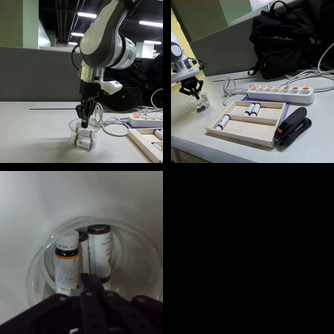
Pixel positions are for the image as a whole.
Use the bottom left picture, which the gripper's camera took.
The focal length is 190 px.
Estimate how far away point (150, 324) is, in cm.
9.1
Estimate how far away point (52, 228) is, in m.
0.212
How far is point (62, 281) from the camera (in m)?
0.194
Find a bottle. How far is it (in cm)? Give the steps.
Position in the image: (67, 272)
Edges: (53, 263), (78, 263)
Apparent size = 78 - 53 = 25 px
Physical size ~ 2.5 cm
Distance from the camera = focal length * physical size / apparent size = 190 * 2.5 / 25 = 19.0 cm
